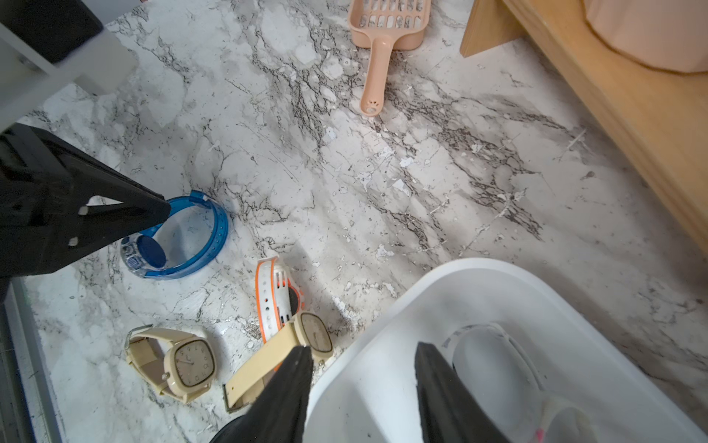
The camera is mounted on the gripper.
fingertip plane to the cream watch seen at column 180, row 374 = 43 mm
jaw tips to the beige strap seen at column 247, row 383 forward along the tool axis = 36 mm
Camera frame vertical offset sign from the gripper axis for the cream watch seen at column 180, row 374 = down
the beige strap seen at column 247, row 383 side relative to gripper (left/right) = left
wrist frame vert delta from the tool axis to the beige strap seen at column 247, row 383 = 72 mm down
